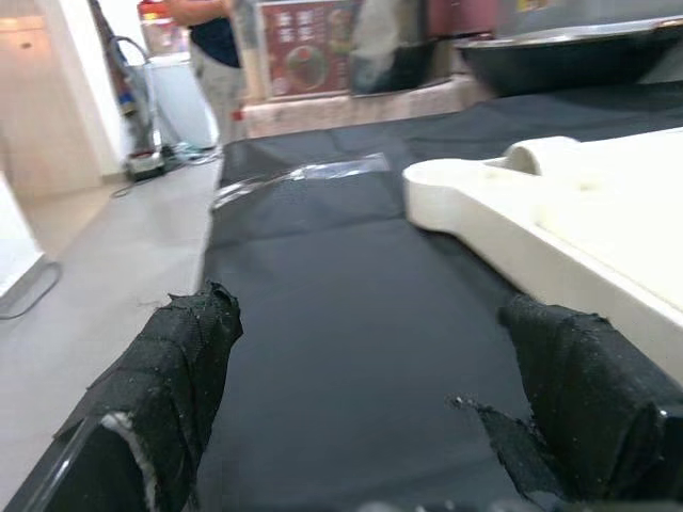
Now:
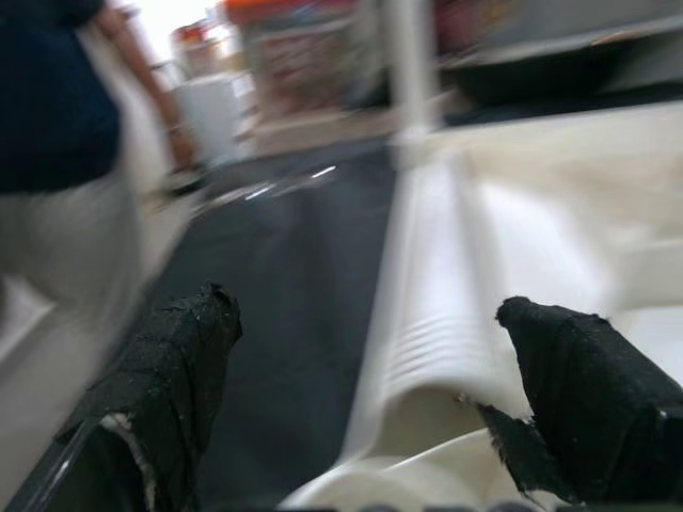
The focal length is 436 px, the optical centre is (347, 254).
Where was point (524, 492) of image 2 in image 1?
on the gripper
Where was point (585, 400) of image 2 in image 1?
on the gripper
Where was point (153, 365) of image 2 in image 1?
on the gripper
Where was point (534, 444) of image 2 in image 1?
on the gripper
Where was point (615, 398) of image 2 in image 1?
on the gripper
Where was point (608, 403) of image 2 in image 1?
on the gripper
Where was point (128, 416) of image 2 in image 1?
on the gripper
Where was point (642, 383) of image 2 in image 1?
on the gripper
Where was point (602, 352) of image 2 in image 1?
on the gripper
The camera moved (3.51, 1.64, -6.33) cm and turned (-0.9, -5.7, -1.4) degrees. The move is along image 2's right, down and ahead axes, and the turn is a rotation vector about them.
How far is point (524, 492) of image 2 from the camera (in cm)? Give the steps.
Match in image 1: it moves with the camera, so can't triangulate
Depth ≈ 7.8 cm
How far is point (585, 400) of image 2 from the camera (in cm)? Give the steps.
Match in image 1: it moves with the camera, so can't triangulate
Depth ≈ 7.4 cm
